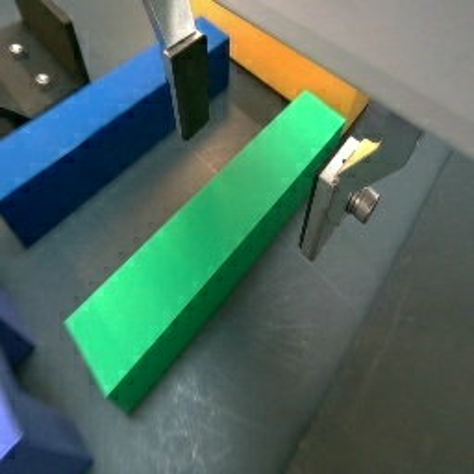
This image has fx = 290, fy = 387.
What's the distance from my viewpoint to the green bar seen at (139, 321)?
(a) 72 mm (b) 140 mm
b
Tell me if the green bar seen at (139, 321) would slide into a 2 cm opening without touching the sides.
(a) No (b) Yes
a
